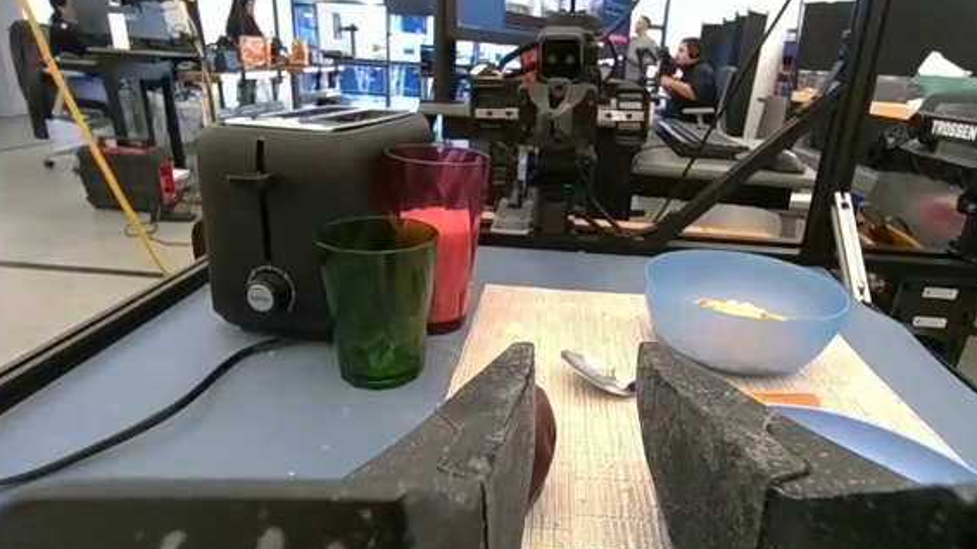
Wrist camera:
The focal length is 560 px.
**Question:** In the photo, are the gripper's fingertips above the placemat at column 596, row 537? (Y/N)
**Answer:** Y.

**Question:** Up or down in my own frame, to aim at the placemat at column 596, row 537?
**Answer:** To point straight at the placemat, the robot's hand shifts in its camera picture down.

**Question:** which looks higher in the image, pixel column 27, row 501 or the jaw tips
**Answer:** In the image, the jaw tips appear higher than pixel column 27, row 501.

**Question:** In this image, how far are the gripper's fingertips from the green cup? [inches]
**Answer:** From the fingertips, the distance to the green cup comes to 12.0 inches.

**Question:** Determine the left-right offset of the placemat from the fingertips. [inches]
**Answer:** The lateral move that lines the hand up with the placemat is 0.8 inches right.

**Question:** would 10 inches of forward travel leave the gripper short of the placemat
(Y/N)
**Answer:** N

